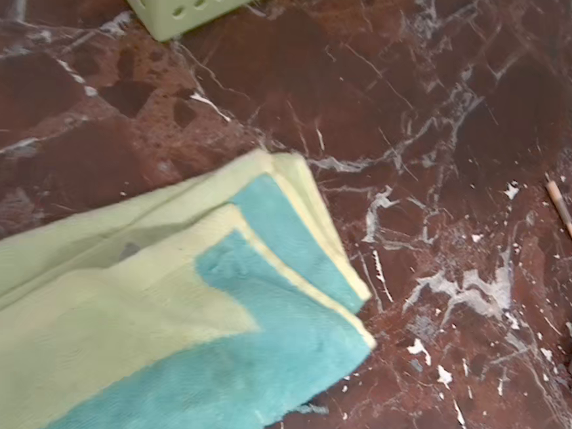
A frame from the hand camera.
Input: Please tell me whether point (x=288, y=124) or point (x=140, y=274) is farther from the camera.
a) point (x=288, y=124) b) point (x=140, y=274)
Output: a
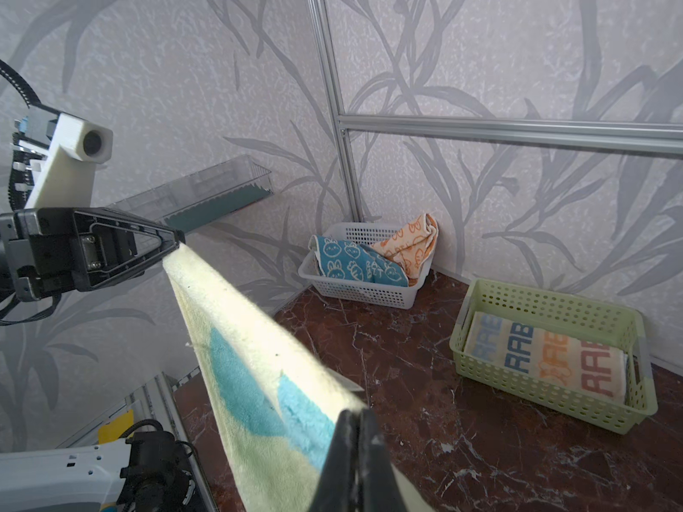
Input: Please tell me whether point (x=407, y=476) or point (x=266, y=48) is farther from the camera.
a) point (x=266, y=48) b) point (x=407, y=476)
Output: a
